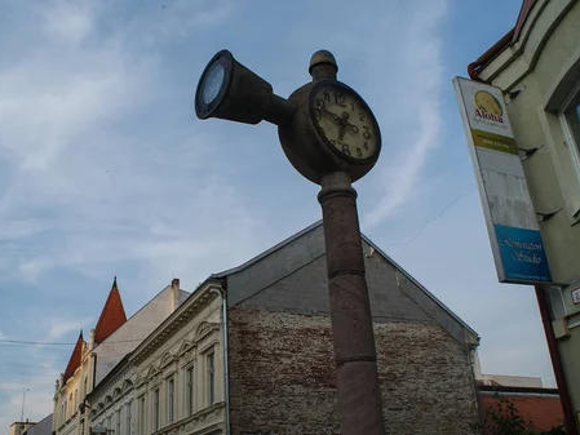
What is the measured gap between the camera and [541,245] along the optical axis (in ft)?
26.0

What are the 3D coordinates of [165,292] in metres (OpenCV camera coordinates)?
(-6.70, 4.05, 35.37)

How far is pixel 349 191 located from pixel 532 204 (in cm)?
320

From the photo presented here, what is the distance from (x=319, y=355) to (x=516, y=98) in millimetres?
12555

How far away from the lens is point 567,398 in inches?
296

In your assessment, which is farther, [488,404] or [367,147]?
[488,404]

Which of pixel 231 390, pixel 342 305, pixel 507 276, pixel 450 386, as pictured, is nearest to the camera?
pixel 342 305

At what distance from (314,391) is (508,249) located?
12.6 m

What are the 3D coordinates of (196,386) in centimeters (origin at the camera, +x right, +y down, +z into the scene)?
(-288, 523, 2026)

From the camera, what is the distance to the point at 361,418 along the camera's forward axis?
5.17 m

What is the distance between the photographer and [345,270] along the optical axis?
5761 millimetres

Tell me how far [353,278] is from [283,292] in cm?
1466

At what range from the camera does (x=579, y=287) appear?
24.5 feet

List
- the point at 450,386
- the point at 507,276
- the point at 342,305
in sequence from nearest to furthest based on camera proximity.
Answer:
the point at 342,305 → the point at 507,276 → the point at 450,386

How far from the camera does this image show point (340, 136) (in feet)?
20.9

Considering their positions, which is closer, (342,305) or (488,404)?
(342,305)

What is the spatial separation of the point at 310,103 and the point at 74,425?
41383 mm

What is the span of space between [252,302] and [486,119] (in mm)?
12316

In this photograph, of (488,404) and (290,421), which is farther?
(488,404)

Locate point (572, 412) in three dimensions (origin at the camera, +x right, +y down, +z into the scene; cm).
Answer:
(318, 219, 745)

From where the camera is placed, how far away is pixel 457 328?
74.4 ft

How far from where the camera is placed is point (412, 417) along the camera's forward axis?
2024cm

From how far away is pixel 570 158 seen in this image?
7927 mm
